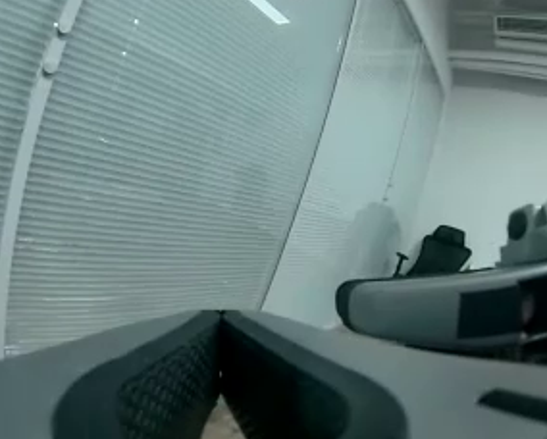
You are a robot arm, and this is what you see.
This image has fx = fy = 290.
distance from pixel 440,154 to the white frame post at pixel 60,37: 3.8 meters.
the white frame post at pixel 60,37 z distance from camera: 0.5 meters.
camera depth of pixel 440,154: 3.3 meters.
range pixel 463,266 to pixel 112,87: 3.6 meters.
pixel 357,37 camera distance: 1.4 meters.
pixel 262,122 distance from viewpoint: 1.1 meters.
